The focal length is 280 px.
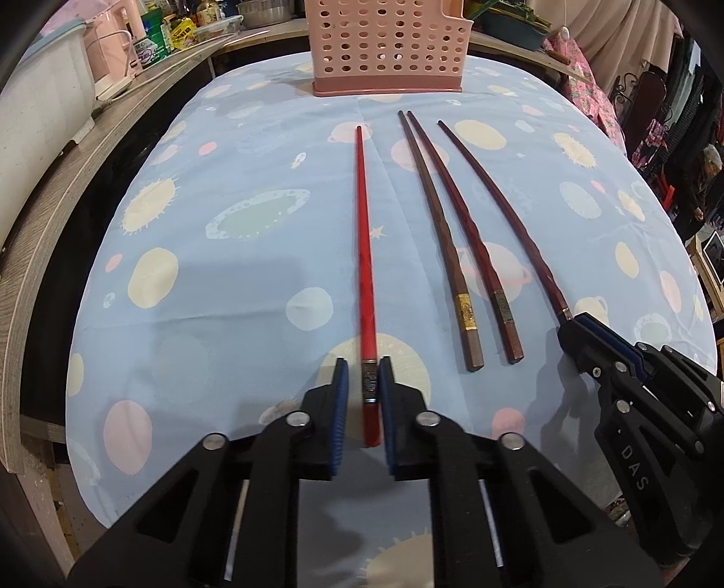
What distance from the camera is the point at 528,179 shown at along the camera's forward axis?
19.1cm

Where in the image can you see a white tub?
(40,113)

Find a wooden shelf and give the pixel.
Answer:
[54,212]

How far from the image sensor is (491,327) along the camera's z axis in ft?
0.444

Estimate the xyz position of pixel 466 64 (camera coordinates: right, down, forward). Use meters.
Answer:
(0.183, -0.404, 0.342)

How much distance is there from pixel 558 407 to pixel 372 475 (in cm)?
10.3

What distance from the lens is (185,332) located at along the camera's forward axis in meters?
0.135

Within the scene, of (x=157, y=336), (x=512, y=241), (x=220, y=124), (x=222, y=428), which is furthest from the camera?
(x=220, y=124)

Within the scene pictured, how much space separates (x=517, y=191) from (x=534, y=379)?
5.62 inches

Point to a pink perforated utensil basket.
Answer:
(388,45)

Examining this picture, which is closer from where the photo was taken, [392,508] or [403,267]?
[392,508]

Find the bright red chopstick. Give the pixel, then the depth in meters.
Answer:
(363, 235), 0.160 meters

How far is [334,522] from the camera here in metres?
0.093

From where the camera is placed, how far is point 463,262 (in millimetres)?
153

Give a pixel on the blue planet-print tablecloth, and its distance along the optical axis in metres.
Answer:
(217, 316), 0.139 metres

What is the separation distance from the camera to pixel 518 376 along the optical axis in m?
0.123

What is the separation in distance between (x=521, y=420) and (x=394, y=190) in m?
0.160

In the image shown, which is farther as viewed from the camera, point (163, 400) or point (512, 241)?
point (512, 241)

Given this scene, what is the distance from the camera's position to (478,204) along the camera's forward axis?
174mm

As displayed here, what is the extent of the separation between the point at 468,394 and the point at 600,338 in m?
0.078

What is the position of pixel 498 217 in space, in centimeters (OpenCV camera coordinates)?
(9.3, -5.2, 17.0)

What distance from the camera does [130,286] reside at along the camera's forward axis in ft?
0.484
